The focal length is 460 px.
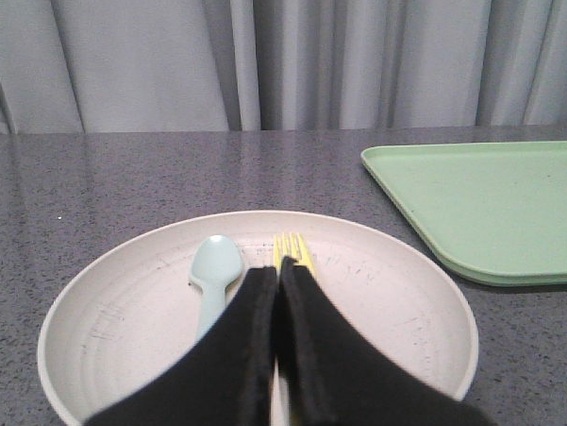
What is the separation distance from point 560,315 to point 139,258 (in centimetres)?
24.3

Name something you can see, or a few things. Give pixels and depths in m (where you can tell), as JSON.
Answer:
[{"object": "pale blue spoon", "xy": [216, 267], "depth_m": 0.286}, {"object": "tray", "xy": [485, 201], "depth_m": 0.399}, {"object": "pale pinkish-beige plate", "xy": [115, 333], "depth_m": 0.240}, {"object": "yellow fork", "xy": [294, 249]}]

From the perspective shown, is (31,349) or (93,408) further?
(31,349)

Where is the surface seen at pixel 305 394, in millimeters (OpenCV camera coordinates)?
(3, 26, 69)

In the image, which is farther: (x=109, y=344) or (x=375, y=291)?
(x=375, y=291)

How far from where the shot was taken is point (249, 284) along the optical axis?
0.109 metres

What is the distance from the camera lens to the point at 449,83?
2.092ft

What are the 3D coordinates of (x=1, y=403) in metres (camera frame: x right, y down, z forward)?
(-0.123, 0.083, 0.205)

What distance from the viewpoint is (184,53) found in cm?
58.7

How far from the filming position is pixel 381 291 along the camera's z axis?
10.75 inches

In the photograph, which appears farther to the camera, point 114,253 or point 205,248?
point 205,248

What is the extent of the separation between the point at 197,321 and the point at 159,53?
0.437 m

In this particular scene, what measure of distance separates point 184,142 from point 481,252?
38.8 centimetres

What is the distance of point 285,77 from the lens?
62.4 cm

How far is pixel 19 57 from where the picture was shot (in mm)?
564

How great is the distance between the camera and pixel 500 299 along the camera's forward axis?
276mm

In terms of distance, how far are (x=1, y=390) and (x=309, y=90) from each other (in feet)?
1.727

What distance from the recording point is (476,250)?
0.325m
